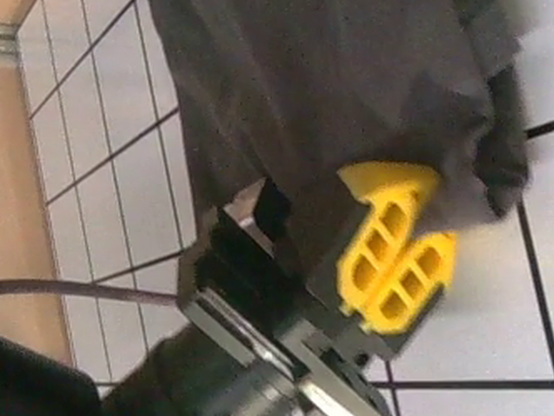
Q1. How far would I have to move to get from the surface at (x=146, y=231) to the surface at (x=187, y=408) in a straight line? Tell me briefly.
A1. 0.321 m or so.

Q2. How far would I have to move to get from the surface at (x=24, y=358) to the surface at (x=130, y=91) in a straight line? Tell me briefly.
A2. 0.349 m or so.

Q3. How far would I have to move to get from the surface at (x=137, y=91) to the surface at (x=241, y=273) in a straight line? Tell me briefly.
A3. 0.330 m or so.

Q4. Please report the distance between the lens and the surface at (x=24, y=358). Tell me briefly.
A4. 0.234 m from the camera.

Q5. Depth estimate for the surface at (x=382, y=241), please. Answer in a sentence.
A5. It's 0.240 m away.

